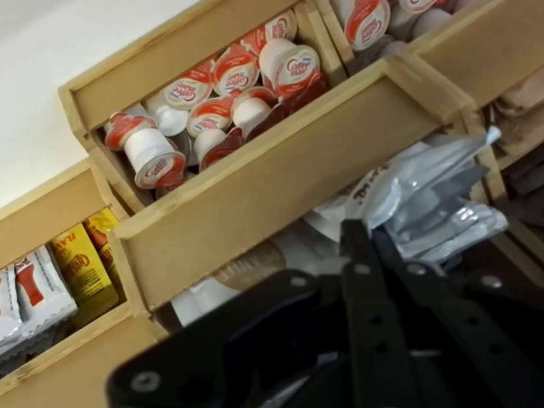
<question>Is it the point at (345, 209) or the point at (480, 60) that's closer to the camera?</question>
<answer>the point at (345, 209)</answer>
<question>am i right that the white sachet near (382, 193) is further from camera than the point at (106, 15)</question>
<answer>no</answer>
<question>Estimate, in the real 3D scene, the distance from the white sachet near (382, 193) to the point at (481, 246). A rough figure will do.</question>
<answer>approximately 9 centimeters</answer>
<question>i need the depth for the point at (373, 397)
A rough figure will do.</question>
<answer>approximately 7 centimeters</answer>
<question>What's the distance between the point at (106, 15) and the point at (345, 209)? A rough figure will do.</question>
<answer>approximately 20 centimeters</answer>
